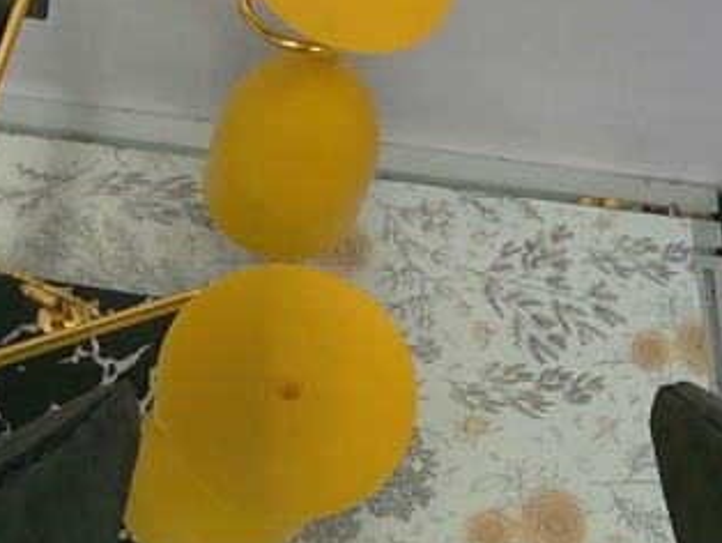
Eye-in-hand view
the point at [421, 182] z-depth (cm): 63
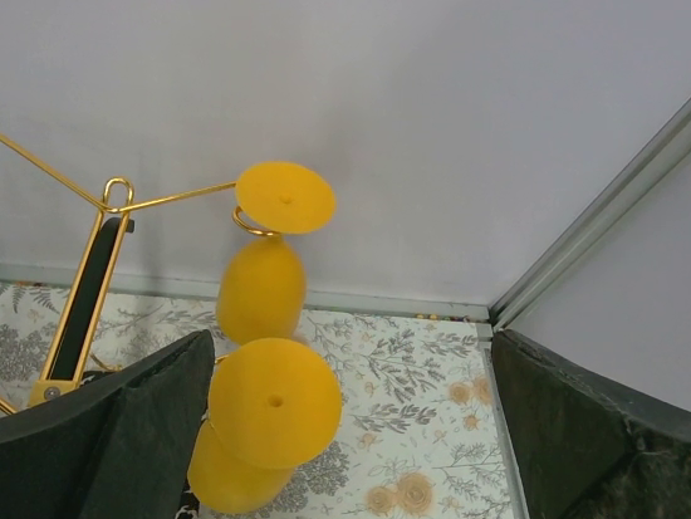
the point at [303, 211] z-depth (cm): 37
